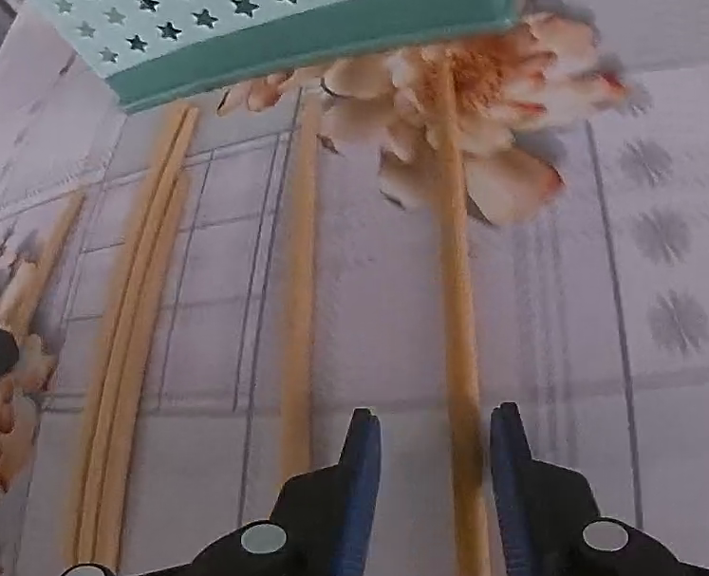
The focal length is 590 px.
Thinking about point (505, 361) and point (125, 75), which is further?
point (125, 75)

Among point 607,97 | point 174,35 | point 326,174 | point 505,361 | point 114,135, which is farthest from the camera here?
point 114,135

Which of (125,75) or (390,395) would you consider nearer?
(390,395)

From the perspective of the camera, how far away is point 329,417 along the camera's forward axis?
155 mm

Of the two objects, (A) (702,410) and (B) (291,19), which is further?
(B) (291,19)

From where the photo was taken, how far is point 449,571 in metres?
0.128

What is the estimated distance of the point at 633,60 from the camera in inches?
6.50

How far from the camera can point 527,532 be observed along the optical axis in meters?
0.080

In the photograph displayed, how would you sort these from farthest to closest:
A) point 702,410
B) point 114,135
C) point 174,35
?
point 114,135, point 174,35, point 702,410

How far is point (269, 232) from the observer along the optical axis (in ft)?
0.629

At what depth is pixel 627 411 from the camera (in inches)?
4.84

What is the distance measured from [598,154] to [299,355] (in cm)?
10.4

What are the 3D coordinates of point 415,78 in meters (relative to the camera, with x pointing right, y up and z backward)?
(0.020, 0.074, -0.197)

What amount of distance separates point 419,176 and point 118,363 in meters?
0.121

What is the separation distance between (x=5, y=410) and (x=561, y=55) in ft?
0.839

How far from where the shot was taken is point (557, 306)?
0.464 feet

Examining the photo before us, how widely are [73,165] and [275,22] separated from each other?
132 millimetres

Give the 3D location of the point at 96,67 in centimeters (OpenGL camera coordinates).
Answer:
(-12.3, 10.0, -24.0)

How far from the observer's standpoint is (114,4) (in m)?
0.204

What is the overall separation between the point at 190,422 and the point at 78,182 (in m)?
0.150

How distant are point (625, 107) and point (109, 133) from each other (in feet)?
0.755

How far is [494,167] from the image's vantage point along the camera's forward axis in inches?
6.60

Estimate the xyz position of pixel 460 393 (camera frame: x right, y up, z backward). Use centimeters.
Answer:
(2.6, -2.6, -14.1)
